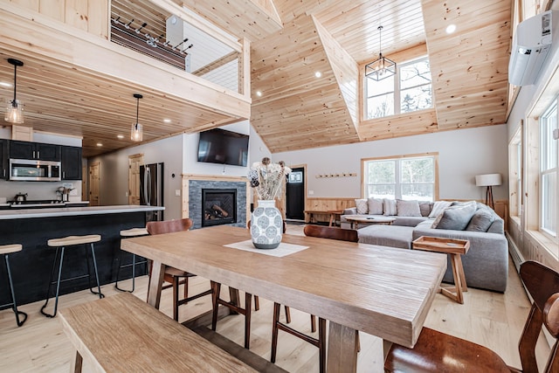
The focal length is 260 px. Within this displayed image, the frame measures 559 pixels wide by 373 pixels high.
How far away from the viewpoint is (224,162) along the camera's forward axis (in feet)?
20.6

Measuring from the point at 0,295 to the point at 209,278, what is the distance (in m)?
2.73

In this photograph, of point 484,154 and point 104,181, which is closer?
point 484,154

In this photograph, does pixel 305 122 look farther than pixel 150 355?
Yes

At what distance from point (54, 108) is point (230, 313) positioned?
12.8 ft

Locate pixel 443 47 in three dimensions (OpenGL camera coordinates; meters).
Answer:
(2.94, 2.49, -4.68)

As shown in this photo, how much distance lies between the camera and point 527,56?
7.92ft

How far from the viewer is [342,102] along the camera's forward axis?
652 centimetres

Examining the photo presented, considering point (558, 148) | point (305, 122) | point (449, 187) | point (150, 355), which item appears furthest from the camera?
point (305, 122)

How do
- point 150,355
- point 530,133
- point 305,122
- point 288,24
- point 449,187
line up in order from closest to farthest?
point 150,355 < point 530,133 < point 288,24 < point 449,187 < point 305,122

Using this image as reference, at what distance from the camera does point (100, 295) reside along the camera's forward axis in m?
2.79

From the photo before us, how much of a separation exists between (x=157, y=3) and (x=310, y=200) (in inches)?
263

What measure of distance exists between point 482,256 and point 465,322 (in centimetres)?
101

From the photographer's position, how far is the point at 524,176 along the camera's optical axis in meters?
3.42

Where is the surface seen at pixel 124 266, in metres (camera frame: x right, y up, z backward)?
(-2.00, -1.04, -3.37)

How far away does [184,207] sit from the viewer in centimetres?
547

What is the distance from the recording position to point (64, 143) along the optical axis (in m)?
5.59

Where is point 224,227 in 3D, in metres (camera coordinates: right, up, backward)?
(-0.50, -0.38, -2.38)

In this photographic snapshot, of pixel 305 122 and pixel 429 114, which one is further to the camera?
pixel 305 122

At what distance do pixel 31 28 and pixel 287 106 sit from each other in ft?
18.3

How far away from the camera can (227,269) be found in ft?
3.77

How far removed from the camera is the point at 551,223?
2820 millimetres

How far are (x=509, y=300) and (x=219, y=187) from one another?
210 inches
